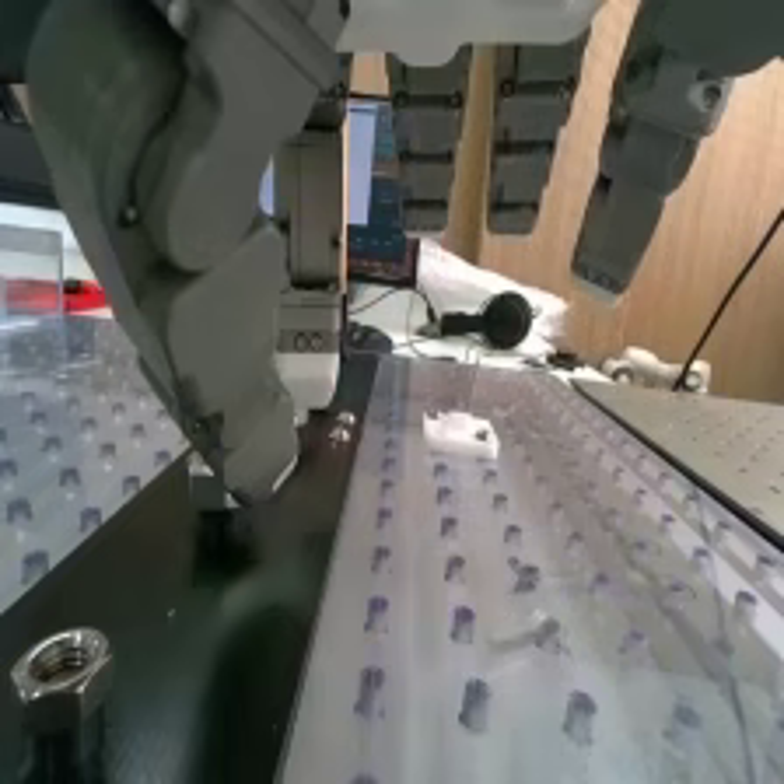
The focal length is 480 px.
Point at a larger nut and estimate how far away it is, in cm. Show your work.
Pixel: (64, 680)
Endpoints: (52, 639), (79, 722)
Apparent size = √((79 - 52)² + (722 - 639)²) = 87 px
True size ≈ 1.3 cm
Distance = focal length · true size / apparent size = 480 · 1.3 / 87 = 7.2 cm
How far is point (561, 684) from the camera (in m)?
0.114
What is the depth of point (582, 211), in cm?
243.2
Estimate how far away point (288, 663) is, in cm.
10.1
